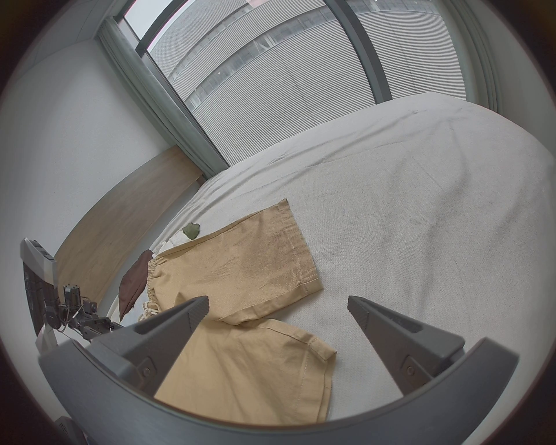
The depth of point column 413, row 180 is 19.1 cm.
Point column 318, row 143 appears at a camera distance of 53.4 cm.
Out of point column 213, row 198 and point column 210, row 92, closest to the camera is point column 213, row 198.
